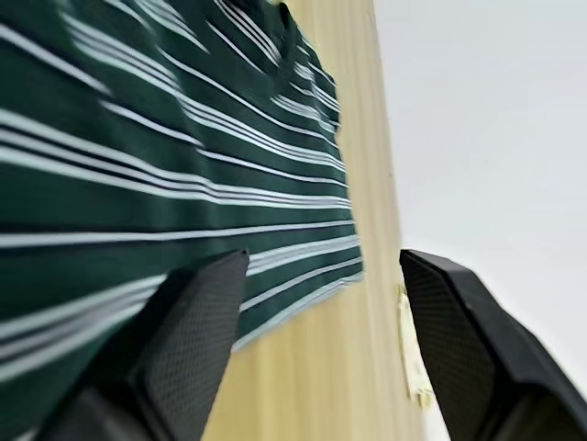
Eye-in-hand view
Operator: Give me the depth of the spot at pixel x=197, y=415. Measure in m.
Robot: 0.066 meters
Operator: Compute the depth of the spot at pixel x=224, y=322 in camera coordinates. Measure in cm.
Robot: 8.2 centimeters
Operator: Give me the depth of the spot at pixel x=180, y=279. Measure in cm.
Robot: 6.9 centimeters
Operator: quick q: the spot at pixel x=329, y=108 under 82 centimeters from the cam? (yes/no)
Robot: yes
